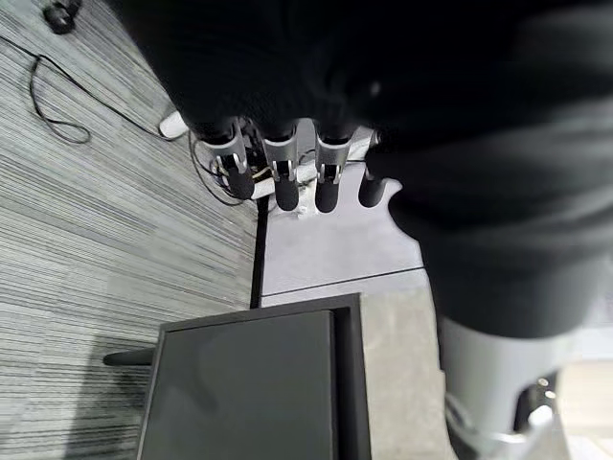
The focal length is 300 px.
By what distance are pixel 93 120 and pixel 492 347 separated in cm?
90.9

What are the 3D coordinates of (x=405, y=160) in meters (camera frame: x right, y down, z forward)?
(0.019, -0.019, 0.064)

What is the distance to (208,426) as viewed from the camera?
41.4 centimetres

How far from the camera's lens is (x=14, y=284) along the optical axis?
0.540 m

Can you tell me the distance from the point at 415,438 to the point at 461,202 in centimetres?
30.0

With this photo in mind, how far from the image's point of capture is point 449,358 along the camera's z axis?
0.341ft

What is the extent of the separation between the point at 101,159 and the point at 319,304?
2.163ft

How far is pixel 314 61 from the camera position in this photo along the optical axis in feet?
0.171

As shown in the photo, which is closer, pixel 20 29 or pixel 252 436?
pixel 252 436

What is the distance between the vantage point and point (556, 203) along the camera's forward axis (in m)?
0.060

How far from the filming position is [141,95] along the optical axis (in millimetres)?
838

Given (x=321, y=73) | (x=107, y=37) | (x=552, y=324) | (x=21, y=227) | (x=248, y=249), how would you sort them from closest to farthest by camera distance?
1. (x=321, y=73)
2. (x=552, y=324)
3. (x=21, y=227)
4. (x=107, y=37)
5. (x=248, y=249)

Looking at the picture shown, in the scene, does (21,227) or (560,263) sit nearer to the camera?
(560,263)

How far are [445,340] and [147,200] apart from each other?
86.0 cm

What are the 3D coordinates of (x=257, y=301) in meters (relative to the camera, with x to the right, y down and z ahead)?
(-0.191, 0.180, 1.021)

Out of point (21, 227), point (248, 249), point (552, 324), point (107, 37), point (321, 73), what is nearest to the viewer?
point (321, 73)

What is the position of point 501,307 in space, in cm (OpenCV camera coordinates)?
(4.9, 1.5, 7.9)

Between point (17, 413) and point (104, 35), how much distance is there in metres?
0.866

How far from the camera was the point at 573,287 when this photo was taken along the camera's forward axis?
0.225 ft

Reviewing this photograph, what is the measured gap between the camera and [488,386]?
0.328 feet

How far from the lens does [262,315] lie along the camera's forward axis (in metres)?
0.439

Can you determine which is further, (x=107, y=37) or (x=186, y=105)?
(x=107, y=37)

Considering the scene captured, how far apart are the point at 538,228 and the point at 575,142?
0.019 meters
